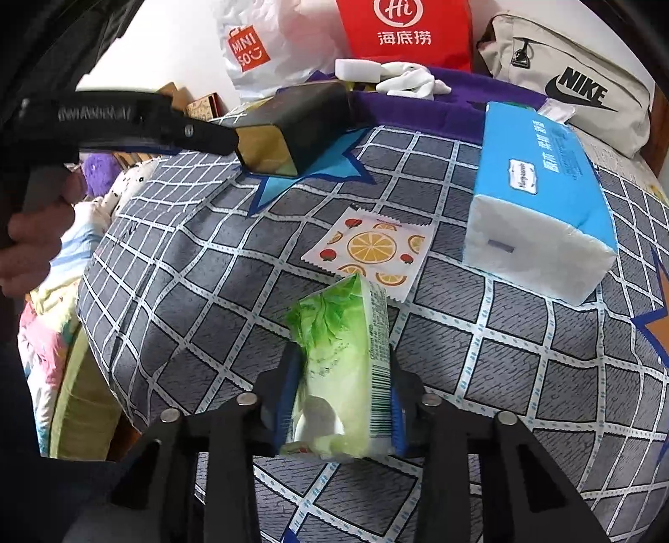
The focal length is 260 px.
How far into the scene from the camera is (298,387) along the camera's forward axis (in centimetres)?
9.3

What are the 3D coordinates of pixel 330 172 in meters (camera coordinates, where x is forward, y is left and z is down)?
(0.223, 0.004, -0.090)

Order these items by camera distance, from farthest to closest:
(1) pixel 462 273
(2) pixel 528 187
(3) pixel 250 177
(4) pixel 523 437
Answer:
(3) pixel 250 177 → (1) pixel 462 273 → (2) pixel 528 187 → (4) pixel 523 437

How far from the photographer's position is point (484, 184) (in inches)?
4.14

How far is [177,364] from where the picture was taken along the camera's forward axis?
0.14m

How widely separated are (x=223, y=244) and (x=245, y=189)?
0.07m

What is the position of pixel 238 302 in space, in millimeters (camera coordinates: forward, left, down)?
(164, 64, 20)

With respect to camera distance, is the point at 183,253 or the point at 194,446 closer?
the point at 194,446

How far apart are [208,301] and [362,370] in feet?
0.43

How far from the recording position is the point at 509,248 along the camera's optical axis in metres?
0.11

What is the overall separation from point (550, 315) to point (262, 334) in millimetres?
172

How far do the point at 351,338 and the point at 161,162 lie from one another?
0.54 metres

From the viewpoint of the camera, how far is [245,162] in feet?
0.83

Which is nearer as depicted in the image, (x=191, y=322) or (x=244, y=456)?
(x=244, y=456)

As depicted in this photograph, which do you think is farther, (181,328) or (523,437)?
(181,328)

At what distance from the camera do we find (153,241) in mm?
235

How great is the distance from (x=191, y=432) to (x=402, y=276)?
122mm

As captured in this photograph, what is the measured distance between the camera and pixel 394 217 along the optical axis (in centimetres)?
17.6

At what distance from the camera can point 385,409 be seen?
8.1cm

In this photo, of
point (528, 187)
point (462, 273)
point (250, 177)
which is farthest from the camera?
point (250, 177)

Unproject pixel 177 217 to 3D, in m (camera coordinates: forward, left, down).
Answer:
(0.238, 0.169, -0.060)

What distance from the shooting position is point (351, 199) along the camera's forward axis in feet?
0.64

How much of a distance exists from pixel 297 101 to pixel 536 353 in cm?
27.0
